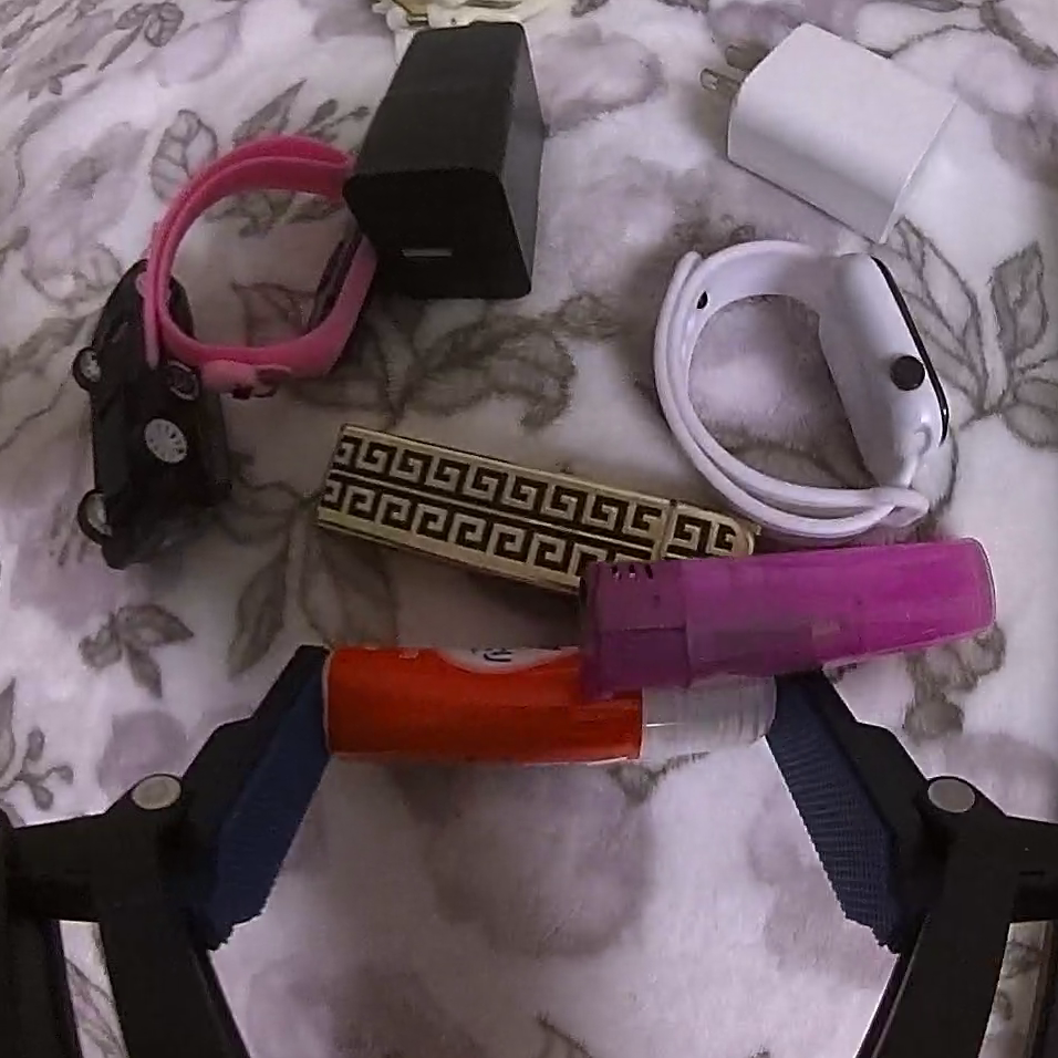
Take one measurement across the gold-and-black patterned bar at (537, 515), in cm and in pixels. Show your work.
Real size ~ 1.9 cm
Edge pixels: (522, 582), (548, 472)
Size in pixels = sqrt((548 - 522)**2 + (582 - 472)**2) = 113 px
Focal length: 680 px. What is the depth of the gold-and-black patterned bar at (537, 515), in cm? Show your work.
Depth = focal length * real size / size in pixels = 680 * 1.9 / 113 = 11.4 cm
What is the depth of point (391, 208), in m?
0.118
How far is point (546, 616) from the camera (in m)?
0.125
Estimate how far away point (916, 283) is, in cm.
13.2
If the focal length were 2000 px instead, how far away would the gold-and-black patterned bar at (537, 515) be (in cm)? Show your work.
Depth = focal length * real size / size in pixels = 2000 * 1.9 / 113 = 33.6 cm
